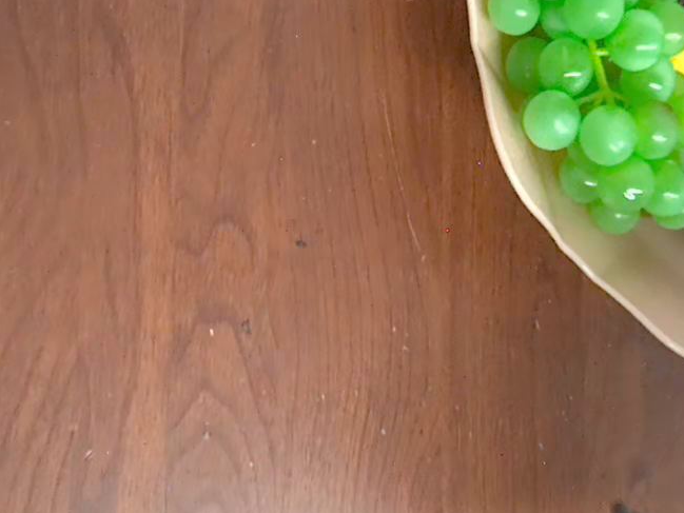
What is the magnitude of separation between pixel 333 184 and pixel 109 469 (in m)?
0.115

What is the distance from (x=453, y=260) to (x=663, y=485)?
0.136m

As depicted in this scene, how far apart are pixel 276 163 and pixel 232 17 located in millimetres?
53

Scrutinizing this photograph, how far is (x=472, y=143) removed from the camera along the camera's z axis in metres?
0.285

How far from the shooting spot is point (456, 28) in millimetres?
282

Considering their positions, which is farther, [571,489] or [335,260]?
[571,489]

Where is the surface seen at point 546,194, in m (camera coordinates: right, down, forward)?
(0.069, -0.020, 0.231)

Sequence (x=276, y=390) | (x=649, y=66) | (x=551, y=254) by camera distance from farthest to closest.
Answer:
1. (x=551, y=254)
2. (x=276, y=390)
3. (x=649, y=66)

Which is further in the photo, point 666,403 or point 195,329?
point 666,403

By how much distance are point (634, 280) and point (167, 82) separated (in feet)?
0.597

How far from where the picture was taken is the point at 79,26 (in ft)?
0.808

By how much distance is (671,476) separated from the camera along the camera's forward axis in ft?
1.033

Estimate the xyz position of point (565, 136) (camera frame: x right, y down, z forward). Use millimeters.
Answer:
(72, -36, 219)

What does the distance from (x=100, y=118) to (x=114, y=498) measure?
117 millimetres

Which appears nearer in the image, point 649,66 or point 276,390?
point 649,66

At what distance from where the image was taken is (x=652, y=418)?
1.022ft

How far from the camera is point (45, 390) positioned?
9.84 inches

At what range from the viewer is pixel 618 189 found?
0.224 m

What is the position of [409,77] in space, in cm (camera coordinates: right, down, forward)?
(2.8, -6.8, 27.7)

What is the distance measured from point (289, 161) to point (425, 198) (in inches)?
2.19

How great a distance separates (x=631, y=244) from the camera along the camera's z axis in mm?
270

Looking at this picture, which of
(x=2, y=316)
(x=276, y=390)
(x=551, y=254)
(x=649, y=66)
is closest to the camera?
(x=649, y=66)

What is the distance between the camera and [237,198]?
262 mm
